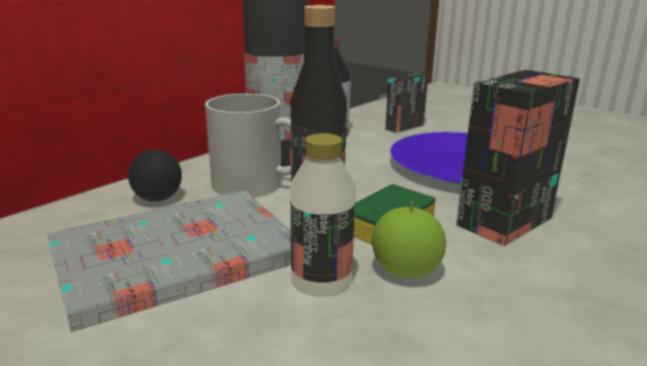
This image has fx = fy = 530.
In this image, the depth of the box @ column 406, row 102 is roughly 88.5 cm.
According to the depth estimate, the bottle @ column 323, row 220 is 43.4 cm from the camera.
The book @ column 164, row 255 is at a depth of 48.7 cm.
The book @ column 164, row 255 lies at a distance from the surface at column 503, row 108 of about 35.1 cm.
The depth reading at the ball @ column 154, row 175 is 59.8 cm.
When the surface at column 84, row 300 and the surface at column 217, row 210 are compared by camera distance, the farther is the surface at column 217, row 210.
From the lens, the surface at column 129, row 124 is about 104.7 cm away.
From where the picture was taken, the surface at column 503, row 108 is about 51.2 cm away.
